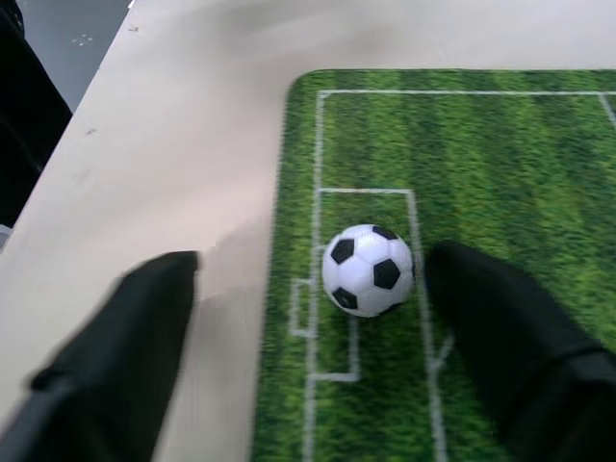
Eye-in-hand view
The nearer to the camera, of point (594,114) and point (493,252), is point (493,252).
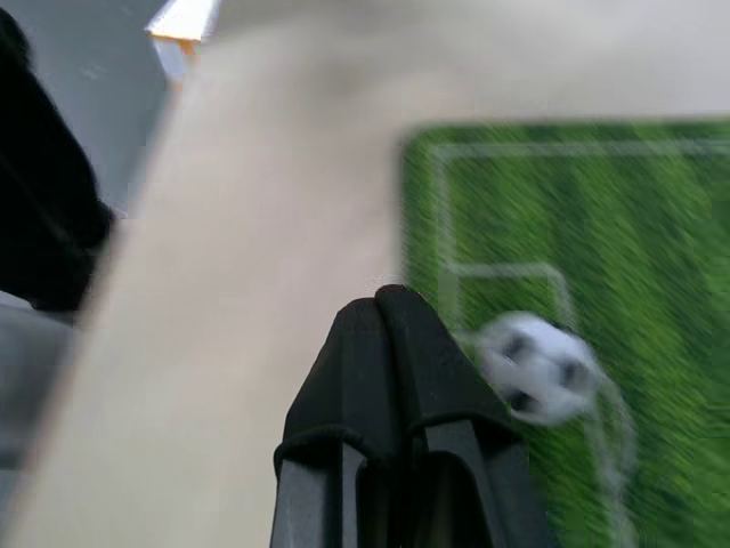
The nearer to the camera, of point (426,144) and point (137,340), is point (137,340).
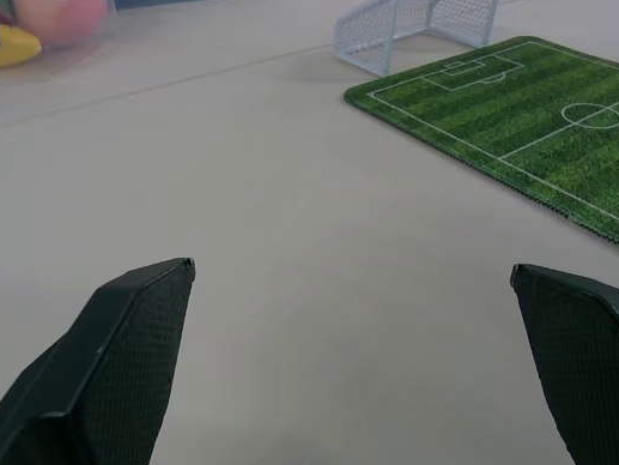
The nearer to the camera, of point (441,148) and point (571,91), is point (441,148).
